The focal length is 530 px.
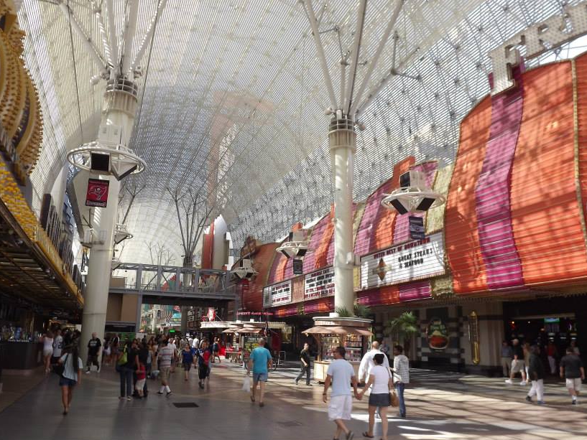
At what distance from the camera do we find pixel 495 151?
19938 millimetres

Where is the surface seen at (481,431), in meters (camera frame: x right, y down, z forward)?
(3.76, 4.23, 10.74)

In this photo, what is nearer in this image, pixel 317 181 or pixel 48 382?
pixel 48 382

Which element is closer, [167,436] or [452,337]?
[167,436]

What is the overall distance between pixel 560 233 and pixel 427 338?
14396mm

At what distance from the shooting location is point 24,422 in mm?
10327

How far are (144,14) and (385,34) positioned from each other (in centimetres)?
2054

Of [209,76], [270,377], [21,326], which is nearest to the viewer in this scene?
[270,377]

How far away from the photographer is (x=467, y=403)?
605 inches

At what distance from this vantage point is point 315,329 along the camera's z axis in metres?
22.4

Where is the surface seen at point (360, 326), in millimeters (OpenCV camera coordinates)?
(2852, 4572, 22736)

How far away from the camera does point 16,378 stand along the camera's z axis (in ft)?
63.8

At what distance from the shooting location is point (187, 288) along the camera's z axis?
2330 inches

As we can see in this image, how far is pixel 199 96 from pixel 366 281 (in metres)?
31.4

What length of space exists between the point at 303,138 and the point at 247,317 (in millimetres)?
18523

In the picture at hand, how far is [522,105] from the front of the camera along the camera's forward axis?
62.8 ft

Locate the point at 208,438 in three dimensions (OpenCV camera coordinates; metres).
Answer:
(-1.49, 3.84, 9.31)

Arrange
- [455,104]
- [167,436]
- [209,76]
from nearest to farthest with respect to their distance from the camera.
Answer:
[167,436] < [455,104] < [209,76]

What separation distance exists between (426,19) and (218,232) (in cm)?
4693

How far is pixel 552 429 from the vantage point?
10973mm

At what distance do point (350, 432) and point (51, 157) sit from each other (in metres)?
33.3

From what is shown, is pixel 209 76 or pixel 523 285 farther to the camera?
pixel 209 76

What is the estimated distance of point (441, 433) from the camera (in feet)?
34.0
